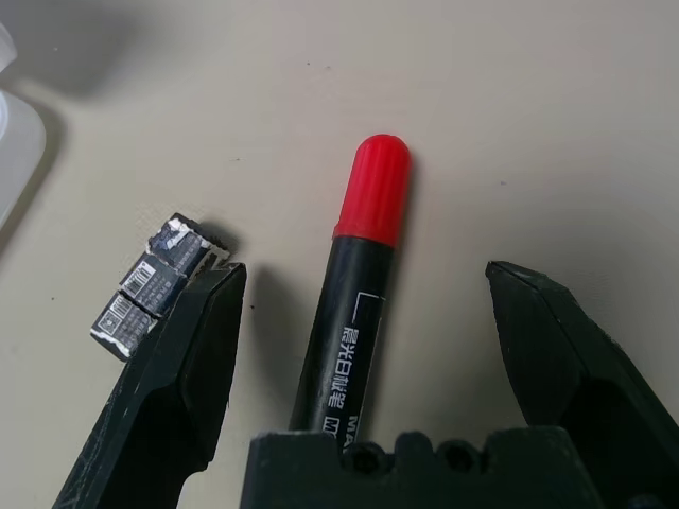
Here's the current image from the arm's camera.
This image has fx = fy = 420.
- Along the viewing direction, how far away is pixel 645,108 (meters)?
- roughly 0.115 m
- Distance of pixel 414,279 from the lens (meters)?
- roughly 0.118 m
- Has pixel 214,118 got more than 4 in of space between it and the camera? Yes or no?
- yes
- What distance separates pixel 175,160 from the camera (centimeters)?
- roughly 13.4 cm
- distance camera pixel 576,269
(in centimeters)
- roughly 11.3 cm
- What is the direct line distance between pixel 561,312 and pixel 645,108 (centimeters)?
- roughly 7.2 cm
